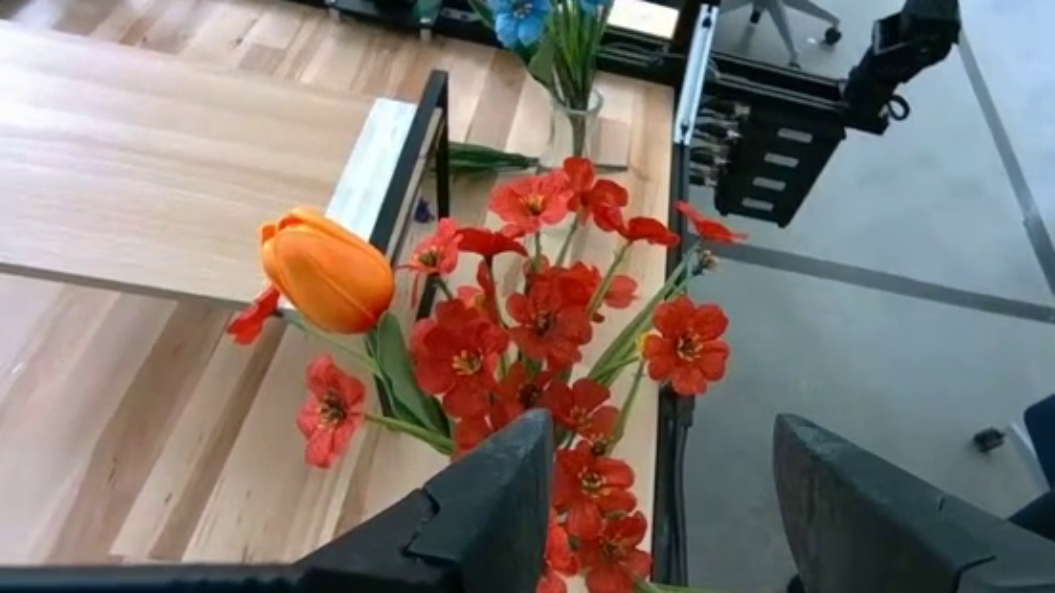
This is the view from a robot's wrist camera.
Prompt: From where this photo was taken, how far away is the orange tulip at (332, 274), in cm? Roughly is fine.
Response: It's about 19 centimetres away.

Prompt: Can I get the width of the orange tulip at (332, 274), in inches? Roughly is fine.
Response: Just about 1 inch.

